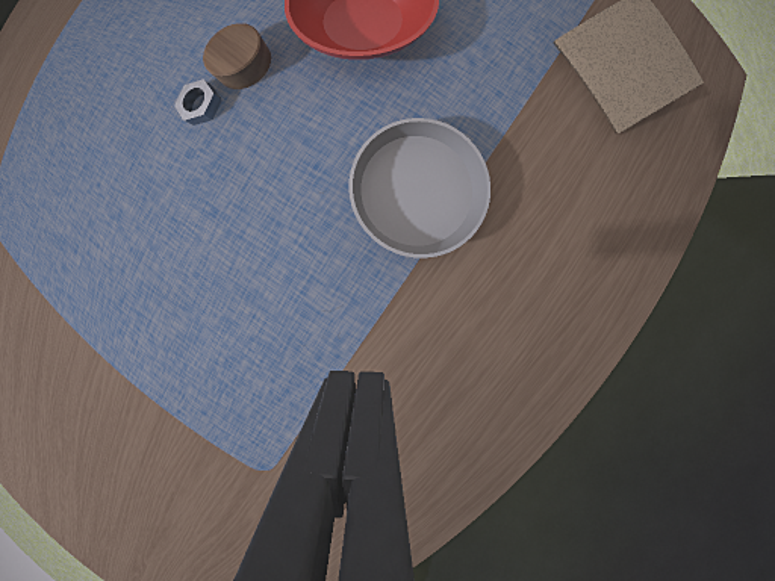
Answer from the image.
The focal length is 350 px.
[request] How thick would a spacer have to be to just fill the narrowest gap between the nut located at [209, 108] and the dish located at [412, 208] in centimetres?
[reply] 10.3
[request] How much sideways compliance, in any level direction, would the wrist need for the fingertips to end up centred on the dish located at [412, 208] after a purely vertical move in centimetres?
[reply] 7.5
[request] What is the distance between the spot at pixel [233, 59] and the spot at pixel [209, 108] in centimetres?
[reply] 3.5
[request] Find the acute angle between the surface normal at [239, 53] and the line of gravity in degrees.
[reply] 0
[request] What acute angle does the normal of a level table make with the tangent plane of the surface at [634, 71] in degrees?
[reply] 59
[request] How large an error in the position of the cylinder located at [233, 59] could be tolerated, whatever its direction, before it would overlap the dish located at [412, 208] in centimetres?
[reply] 8.6
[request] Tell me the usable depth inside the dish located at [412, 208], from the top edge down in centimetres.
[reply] 1.8
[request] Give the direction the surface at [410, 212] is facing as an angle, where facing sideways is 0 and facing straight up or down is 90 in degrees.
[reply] 90
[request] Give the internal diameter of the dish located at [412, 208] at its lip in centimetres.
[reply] 7.3
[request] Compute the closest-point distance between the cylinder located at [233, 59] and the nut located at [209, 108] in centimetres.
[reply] 0.6
